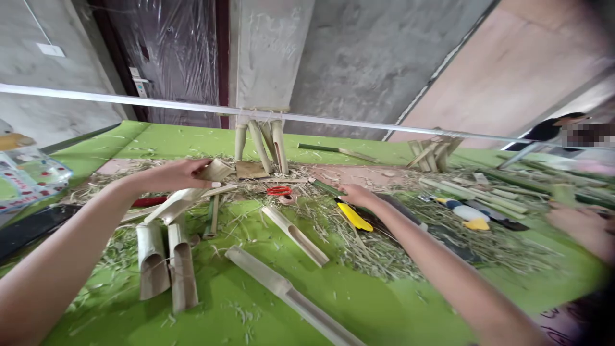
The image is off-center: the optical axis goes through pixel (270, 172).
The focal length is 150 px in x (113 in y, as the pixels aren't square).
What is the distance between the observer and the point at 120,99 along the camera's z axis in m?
0.468

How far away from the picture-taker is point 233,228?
0.351 metres

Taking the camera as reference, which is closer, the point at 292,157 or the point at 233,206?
the point at 233,206

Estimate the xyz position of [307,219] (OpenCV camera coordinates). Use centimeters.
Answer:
(9.8, 16.6, 40.3)

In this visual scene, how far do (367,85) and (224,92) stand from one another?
179.9cm

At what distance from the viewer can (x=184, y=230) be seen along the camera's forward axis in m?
0.299

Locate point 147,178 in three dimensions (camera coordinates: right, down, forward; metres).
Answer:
(-0.167, 0.011, 0.207)

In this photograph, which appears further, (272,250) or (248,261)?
(272,250)

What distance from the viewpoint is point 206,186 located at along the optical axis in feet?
0.834

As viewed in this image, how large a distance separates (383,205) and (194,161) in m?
0.399

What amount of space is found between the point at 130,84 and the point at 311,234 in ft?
6.903

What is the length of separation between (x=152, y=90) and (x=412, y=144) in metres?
2.190

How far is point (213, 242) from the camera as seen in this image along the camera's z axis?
0.316 m

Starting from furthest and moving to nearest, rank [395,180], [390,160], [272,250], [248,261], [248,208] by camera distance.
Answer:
1. [390,160]
2. [395,180]
3. [248,208]
4. [272,250]
5. [248,261]

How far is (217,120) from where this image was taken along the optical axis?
6.049ft

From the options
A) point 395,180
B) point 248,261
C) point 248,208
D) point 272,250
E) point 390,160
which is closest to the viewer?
point 248,261

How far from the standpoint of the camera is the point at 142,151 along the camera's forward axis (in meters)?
0.638

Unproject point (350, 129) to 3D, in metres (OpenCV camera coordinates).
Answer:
(1.291, -0.913, 2.459)

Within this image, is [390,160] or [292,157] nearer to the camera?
[292,157]

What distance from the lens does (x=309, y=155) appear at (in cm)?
85.6

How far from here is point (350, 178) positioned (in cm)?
66.8

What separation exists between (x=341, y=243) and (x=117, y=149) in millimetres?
894

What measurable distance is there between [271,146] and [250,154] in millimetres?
188
